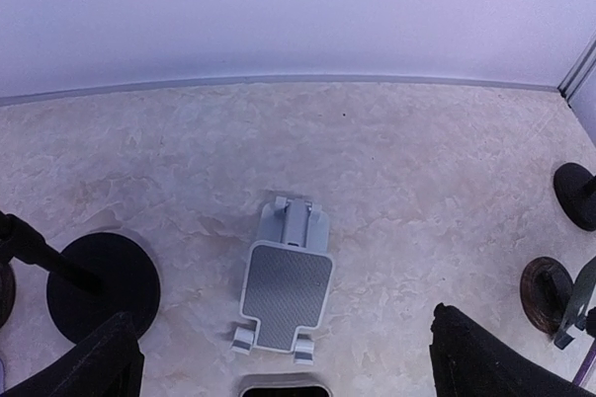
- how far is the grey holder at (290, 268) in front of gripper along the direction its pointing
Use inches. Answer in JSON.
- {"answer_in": 5.0}
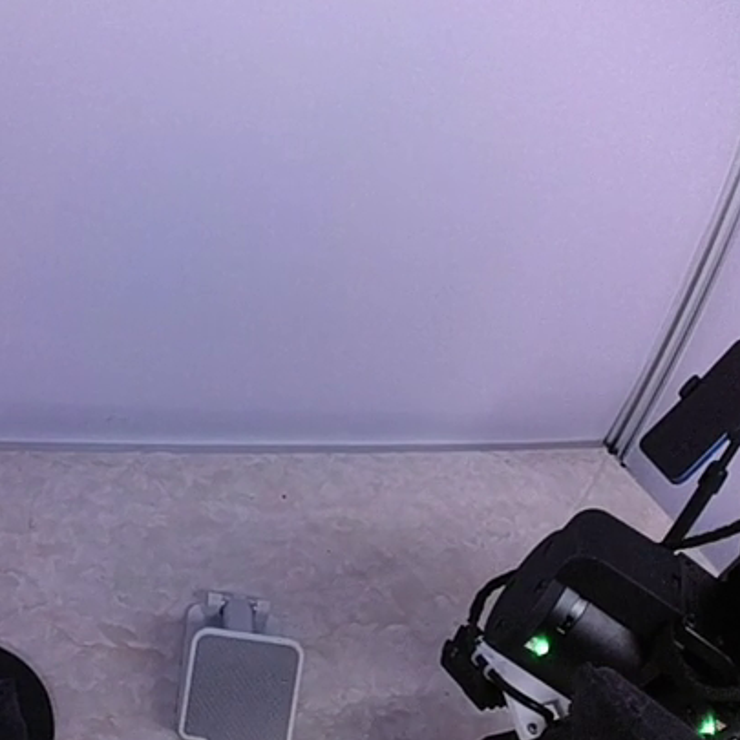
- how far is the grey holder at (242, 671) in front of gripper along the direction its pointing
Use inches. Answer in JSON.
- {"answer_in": 7.1}
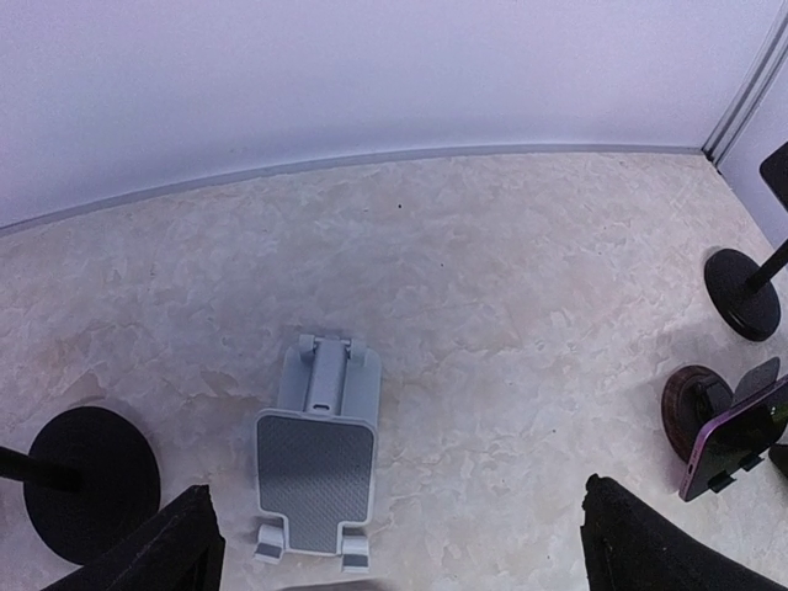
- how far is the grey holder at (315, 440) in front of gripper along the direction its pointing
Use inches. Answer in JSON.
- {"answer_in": 3.7}
